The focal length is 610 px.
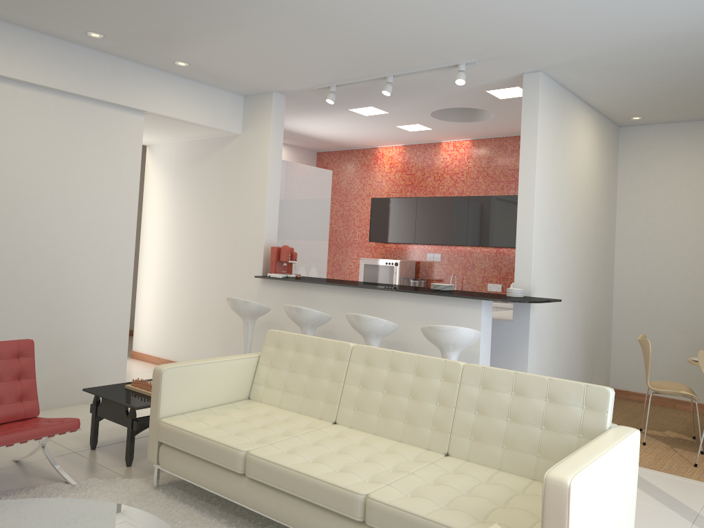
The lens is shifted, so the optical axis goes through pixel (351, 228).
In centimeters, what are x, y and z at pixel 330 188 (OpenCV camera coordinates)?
(-27, -49, 755)

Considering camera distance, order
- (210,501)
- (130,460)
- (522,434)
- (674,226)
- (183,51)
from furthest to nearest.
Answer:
(674,226) > (183,51) > (130,460) > (210,501) > (522,434)

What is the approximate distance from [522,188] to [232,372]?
2950mm

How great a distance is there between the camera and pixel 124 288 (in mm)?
5813

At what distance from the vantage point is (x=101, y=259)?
563cm

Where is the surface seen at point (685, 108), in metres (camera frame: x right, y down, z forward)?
(3.47, -1.24, 6.34)

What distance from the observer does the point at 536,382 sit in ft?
10.2

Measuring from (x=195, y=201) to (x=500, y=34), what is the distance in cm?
416

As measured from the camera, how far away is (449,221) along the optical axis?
8.22m

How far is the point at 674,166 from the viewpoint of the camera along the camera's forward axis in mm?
6874

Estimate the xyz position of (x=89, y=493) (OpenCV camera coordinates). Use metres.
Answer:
(-1.53, 1.55, 3.55)

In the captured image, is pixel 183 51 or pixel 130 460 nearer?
pixel 130 460

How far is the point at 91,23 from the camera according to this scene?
481 cm

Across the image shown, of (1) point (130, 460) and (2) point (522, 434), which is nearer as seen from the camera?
(2) point (522, 434)

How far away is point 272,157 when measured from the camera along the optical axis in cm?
654

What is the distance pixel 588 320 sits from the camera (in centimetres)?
649

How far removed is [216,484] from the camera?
10.8 ft

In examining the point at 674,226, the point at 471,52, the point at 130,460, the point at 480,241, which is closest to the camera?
the point at 130,460

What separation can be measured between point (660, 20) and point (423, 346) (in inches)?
119

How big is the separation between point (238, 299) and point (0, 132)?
2.45 metres

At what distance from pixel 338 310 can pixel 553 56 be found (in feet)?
9.58

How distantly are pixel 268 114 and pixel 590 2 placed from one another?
11.8 ft

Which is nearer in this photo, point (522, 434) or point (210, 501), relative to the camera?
point (522, 434)
